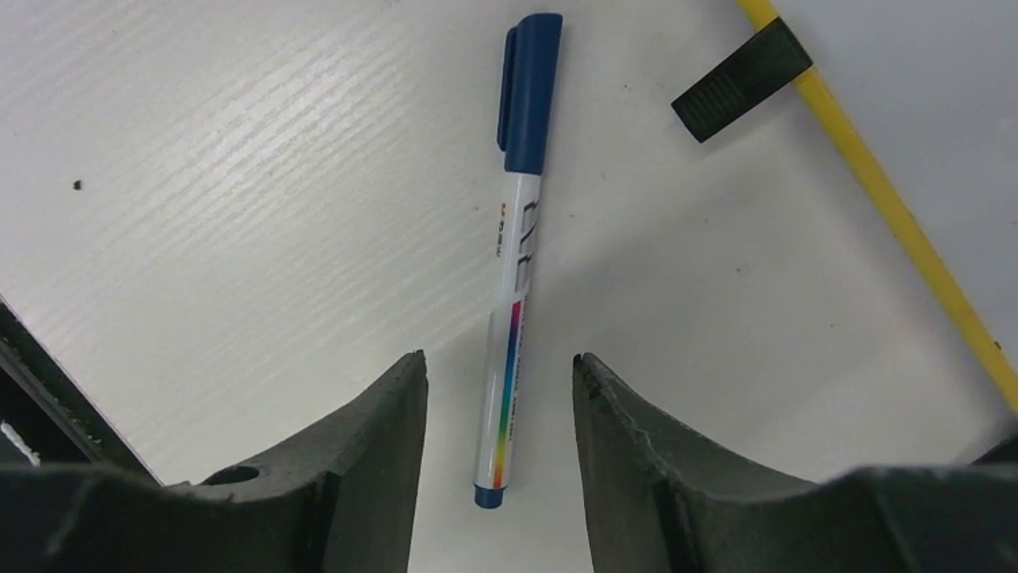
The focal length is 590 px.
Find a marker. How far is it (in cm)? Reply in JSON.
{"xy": [534, 38], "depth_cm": 15.3}
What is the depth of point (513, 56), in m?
0.158
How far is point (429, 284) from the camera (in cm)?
17.2
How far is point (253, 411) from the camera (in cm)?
17.7
